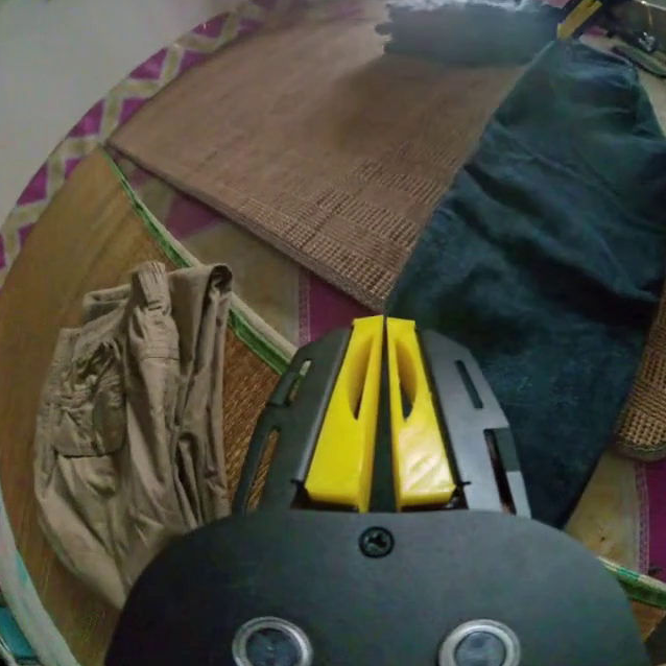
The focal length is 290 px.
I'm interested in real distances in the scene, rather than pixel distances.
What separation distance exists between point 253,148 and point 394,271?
17.43 inches

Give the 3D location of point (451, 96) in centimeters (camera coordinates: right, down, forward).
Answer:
(21.6, -47.5, 43.7)

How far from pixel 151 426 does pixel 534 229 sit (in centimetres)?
47.7

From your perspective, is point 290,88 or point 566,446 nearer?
point 566,446

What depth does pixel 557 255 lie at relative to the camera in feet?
0.851

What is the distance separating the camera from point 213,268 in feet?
1.187

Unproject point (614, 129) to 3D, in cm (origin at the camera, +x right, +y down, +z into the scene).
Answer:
(50.1, -37.9, 28.9)

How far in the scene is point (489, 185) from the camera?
1.063 ft

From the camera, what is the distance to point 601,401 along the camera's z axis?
0.636 ft

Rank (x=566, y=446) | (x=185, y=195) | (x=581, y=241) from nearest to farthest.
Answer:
(x=566, y=446)
(x=581, y=241)
(x=185, y=195)

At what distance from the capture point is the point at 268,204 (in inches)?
17.55

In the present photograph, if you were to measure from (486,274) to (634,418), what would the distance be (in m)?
0.231

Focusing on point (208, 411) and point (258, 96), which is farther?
point (258, 96)

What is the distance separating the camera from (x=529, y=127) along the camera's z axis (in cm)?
34.1

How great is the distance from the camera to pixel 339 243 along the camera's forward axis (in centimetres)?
37.5

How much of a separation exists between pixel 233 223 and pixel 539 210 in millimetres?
465

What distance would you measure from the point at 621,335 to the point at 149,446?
50.1 centimetres

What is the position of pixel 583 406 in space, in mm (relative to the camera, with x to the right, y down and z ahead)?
(223, 72, 200)

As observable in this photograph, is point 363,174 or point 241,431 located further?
point 363,174

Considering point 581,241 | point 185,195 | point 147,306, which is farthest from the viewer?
point 185,195

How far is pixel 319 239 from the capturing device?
1.269 feet

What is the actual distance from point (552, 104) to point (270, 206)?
564mm

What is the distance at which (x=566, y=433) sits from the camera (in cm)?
19.7
